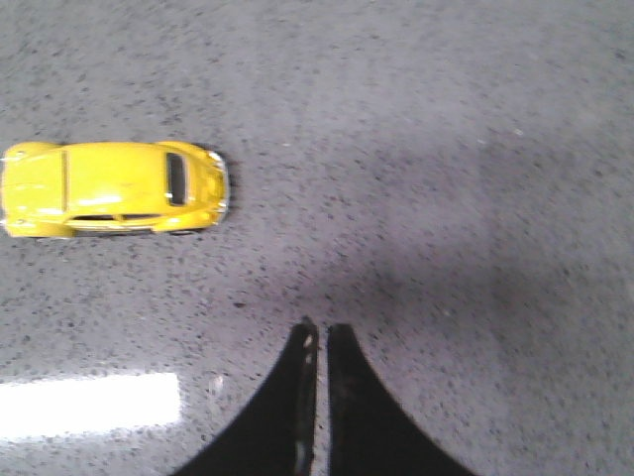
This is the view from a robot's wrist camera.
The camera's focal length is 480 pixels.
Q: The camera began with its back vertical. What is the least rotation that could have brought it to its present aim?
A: 79°
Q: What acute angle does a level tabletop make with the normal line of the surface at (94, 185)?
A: 85°
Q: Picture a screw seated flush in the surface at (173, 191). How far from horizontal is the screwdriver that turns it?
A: 57°
